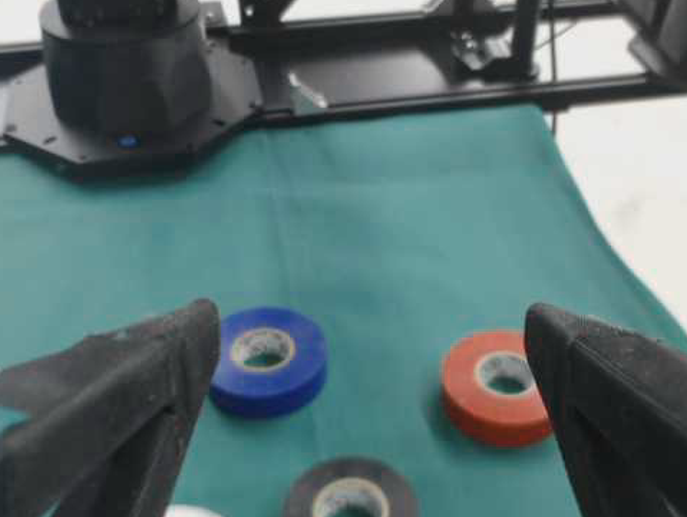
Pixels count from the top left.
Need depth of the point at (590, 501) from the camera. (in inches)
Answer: About 5.3 in
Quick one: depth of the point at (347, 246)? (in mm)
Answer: About 643 mm
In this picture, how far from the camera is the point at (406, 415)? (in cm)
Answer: About 51.7 cm
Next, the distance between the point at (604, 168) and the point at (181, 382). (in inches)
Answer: About 85.3 in
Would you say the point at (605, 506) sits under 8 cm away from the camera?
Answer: No
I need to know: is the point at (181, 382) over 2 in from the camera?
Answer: Yes
